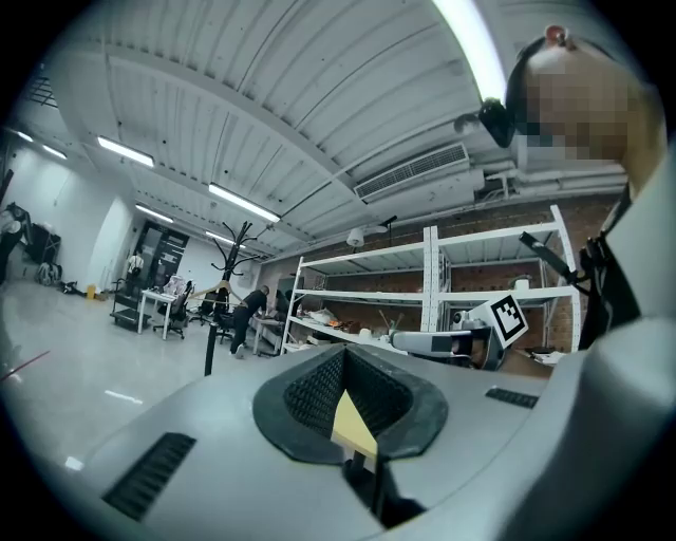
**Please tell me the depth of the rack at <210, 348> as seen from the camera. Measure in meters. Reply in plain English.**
The camera is separated from the rack at <210, 348> by 0.83 meters.

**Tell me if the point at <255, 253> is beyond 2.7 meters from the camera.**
Yep

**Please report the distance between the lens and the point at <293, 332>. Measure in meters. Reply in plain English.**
The point at <293, 332> is at a depth of 3.25 meters.

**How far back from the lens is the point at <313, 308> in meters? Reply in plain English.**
Looking through the camera, the point at <313, 308> is about 2.97 meters away.

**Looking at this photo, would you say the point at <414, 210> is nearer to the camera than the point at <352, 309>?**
Yep

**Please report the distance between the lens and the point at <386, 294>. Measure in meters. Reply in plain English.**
The point at <386, 294> sits 1.36 meters from the camera.

